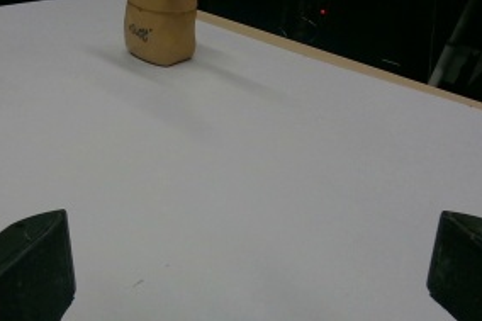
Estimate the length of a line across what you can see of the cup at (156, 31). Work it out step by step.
True span ≈ 8.0 cm
Edge pixels: (124, 31), (194, 31)
Apparent span = 194 − 124 = 70 px
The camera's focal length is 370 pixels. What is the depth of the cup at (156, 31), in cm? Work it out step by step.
Distance = focal length × true span / apparent span = 370 × 8.0 / 70 = 42.3 cm
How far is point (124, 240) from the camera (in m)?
0.218
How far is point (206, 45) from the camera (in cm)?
48.3
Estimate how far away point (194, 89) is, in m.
0.379
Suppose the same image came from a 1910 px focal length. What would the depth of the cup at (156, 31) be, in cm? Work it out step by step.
Distance = focal length × true span / apparent span = 1910 × 8.0 / 70 = 218.3 cm
